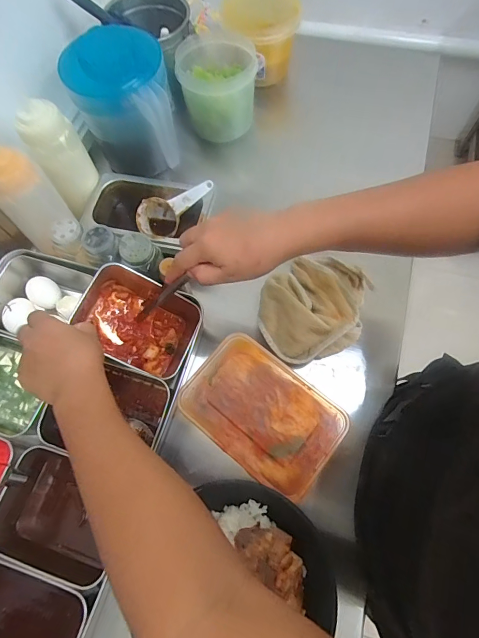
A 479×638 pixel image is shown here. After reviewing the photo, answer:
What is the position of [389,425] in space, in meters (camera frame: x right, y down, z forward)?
(0.151, 0.107, 0.369)

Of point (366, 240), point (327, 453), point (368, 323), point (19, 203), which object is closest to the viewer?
point (366, 240)

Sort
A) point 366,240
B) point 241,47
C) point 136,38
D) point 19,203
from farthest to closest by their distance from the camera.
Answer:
point 241,47 > point 136,38 > point 19,203 > point 366,240

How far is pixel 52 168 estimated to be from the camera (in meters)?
0.462

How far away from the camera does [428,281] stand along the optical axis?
0.544 metres

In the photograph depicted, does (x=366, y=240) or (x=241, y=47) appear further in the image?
(x=241, y=47)

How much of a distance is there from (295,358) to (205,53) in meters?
0.509

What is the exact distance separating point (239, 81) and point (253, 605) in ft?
1.971

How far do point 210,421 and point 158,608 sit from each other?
22.1 centimetres

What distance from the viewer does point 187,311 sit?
1.660 ft

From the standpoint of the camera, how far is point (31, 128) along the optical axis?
0.430m

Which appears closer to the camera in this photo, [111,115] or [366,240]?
[366,240]

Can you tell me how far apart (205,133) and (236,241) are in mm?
387

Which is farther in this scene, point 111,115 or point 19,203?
point 111,115

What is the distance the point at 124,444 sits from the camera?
0.273 m

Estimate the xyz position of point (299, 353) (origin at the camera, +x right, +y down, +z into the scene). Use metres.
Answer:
(0.076, 0.043, 0.462)

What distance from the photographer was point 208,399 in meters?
0.417

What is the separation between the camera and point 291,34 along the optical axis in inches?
23.36

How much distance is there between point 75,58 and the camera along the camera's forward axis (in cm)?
46.4

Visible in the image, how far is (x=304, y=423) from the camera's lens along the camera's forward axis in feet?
1.324

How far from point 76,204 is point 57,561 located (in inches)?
17.27

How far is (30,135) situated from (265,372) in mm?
394

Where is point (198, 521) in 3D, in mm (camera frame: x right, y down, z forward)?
(-27, 130, 236)
